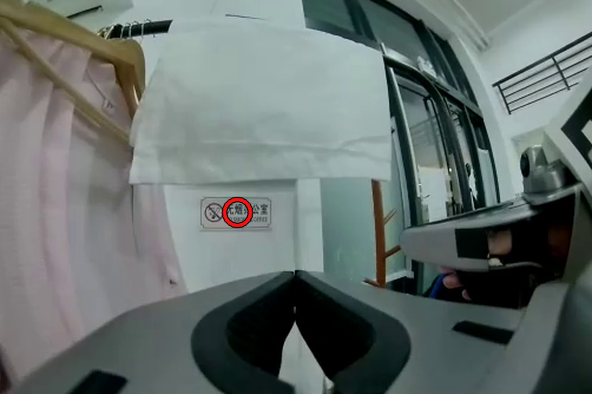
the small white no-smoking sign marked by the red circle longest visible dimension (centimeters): 24.9
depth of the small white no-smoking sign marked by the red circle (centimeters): 60.7
